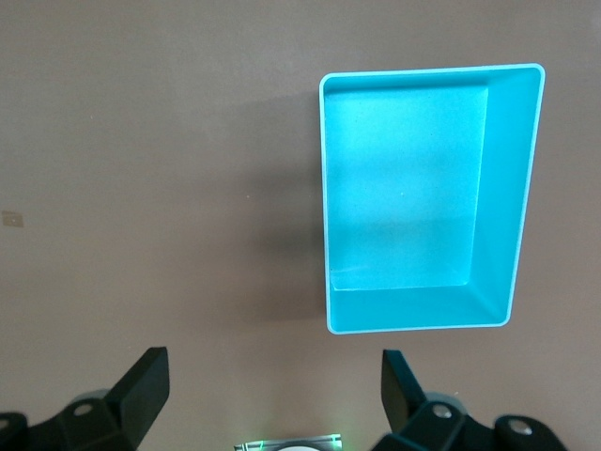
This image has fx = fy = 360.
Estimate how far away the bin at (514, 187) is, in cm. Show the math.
Actual size ≈ 25.8 cm
Opposite edges: (323, 203), (528, 196)
Size in the image = √((528 − 323)² + (203 − 196)²) = 205 px
Distance = focal length × actual size / size in the image = 360 × 25.8 / 205 = 45.3 cm
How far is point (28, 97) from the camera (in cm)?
48.3
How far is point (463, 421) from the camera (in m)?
0.101
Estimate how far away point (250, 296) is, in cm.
57.3
